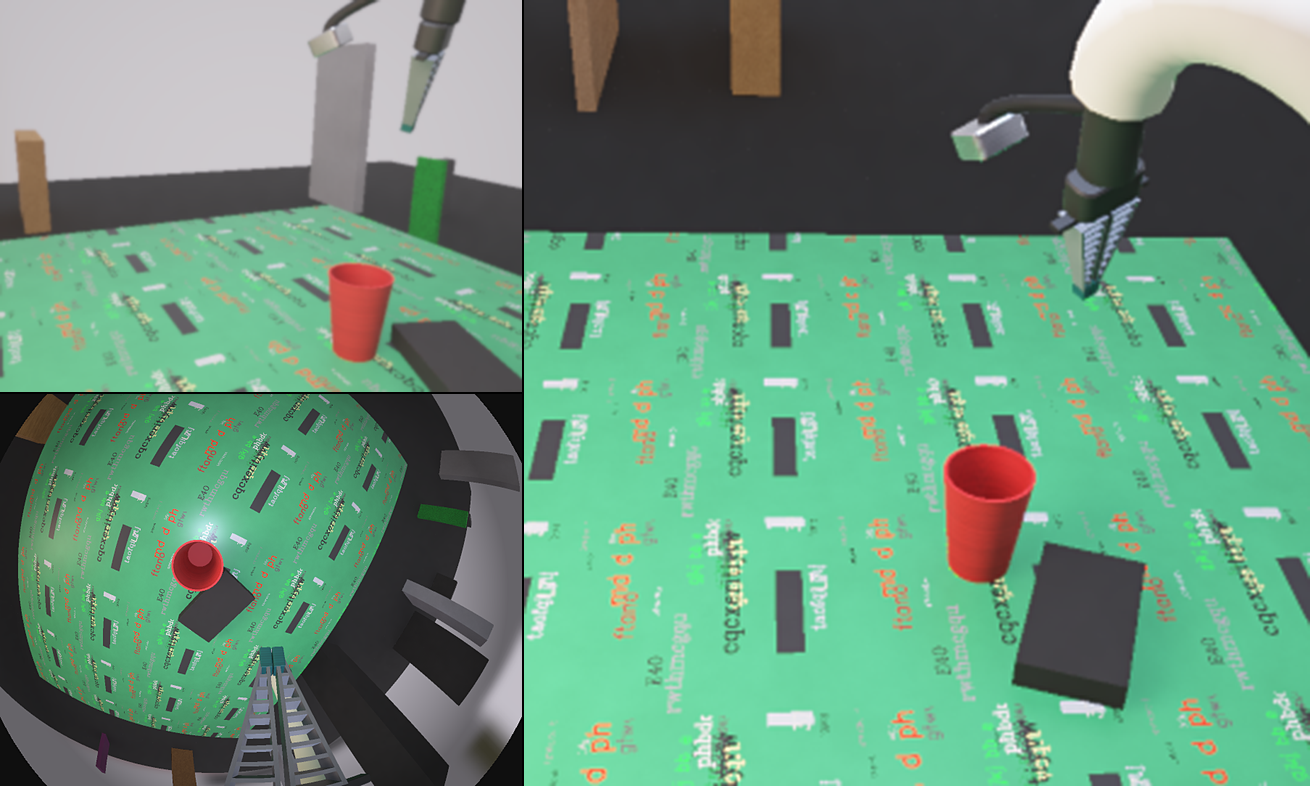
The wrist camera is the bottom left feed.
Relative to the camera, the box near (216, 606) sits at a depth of 38.1 cm.
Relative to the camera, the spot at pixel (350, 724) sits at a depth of 78.1 cm.
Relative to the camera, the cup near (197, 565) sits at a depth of 36.2 cm.
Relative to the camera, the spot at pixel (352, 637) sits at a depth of 159.9 cm.
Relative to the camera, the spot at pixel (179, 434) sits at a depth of 24.7 cm.
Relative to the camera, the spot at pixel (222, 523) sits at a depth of 34.9 cm.
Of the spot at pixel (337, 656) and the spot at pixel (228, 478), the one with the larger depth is the spot at pixel (337, 656).
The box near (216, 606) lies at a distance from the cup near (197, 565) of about 9.7 cm.
